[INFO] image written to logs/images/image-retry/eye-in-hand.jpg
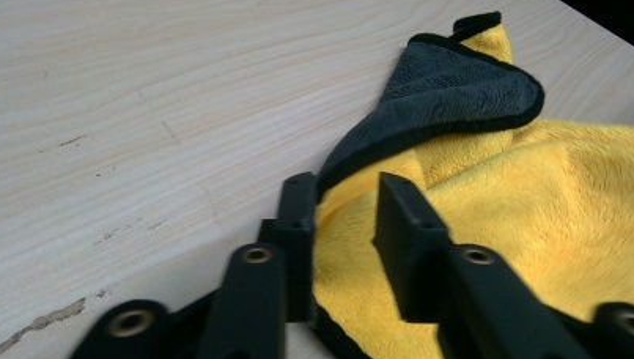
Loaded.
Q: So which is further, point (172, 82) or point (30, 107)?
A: Point (172, 82)
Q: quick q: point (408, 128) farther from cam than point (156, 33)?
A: No
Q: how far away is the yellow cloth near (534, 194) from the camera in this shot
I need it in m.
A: ~0.188 m
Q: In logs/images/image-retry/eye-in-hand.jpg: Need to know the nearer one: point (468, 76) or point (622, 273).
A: Point (622, 273)
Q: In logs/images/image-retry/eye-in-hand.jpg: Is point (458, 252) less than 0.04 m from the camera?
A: No
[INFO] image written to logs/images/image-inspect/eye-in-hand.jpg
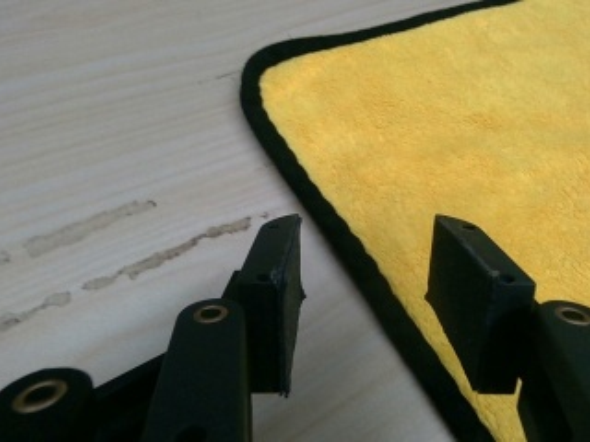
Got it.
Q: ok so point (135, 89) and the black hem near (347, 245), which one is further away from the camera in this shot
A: Point (135, 89)
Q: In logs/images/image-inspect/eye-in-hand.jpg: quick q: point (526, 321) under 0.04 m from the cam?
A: No
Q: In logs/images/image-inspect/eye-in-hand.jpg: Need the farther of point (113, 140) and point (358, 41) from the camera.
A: Point (358, 41)
